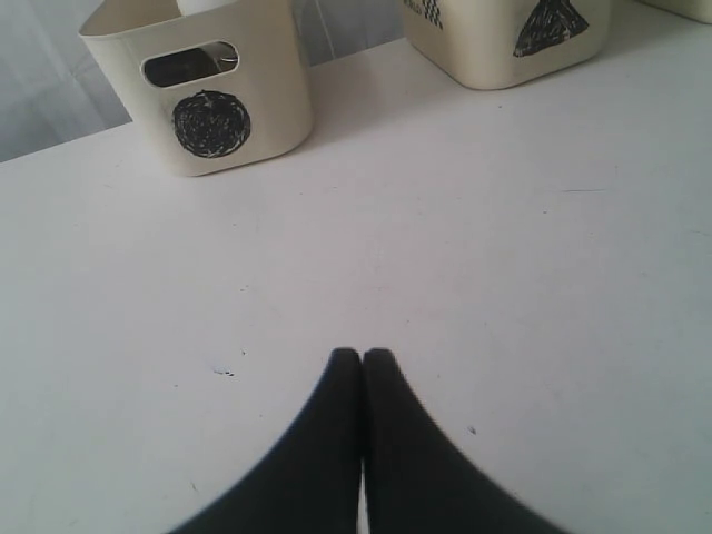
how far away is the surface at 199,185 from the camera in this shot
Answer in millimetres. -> about 513 millimetres
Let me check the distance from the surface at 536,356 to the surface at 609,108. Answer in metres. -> about 0.275 metres
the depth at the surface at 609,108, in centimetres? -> about 45.8 centimetres
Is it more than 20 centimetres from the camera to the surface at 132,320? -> yes
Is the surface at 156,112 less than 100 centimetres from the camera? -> yes
